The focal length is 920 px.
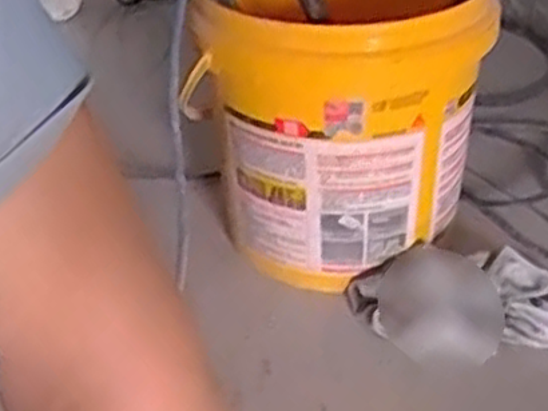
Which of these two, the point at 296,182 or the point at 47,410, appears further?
the point at 296,182

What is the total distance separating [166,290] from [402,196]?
43.0cm

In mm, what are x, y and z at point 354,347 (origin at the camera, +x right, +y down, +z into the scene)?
(66, 116, 748)

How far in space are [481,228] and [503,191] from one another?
0.069m

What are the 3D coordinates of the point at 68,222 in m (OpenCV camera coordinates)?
(-0.064, 0.005, 0.287)

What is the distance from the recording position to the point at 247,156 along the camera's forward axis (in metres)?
0.727

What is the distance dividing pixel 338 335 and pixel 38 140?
0.530 meters

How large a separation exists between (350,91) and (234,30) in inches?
3.91

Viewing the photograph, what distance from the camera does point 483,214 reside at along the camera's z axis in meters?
0.861

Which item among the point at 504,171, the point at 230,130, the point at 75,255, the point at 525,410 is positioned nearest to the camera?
the point at 75,255

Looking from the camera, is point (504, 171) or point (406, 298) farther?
point (504, 171)

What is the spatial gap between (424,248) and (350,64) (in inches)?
7.23

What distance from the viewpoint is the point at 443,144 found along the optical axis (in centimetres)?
71.6

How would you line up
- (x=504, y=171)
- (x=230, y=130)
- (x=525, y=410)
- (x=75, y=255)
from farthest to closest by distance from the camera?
(x=504, y=171) → (x=230, y=130) → (x=525, y=410) → (x=75, y=255)

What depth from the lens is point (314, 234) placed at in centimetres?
74.0

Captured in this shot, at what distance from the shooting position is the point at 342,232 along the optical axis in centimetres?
73.5

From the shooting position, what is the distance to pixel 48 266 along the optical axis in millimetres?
282

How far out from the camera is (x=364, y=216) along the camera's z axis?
2.382 feet

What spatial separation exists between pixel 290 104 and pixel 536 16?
0.588 meters

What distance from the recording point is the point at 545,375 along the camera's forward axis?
0.685m

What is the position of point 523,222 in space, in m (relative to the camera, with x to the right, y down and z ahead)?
(0.233, 0.016, 0.861)

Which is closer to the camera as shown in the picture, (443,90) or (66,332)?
(66,332)

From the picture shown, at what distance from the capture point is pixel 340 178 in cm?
70.7
